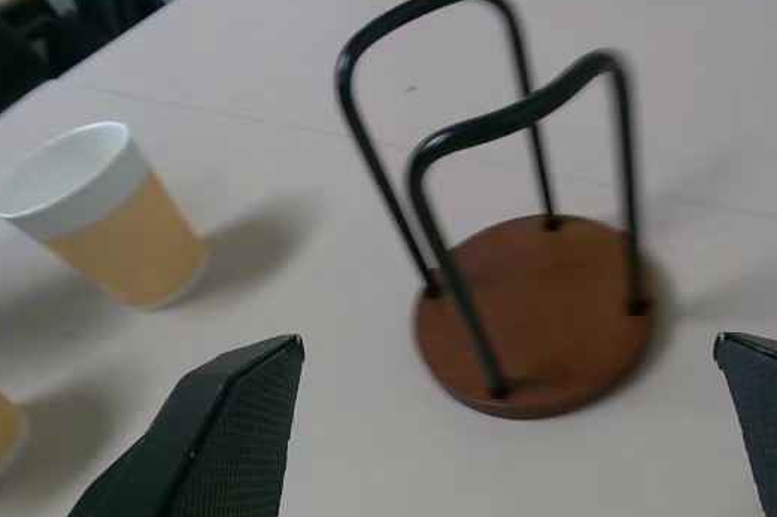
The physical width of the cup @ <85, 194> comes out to 66 mm.
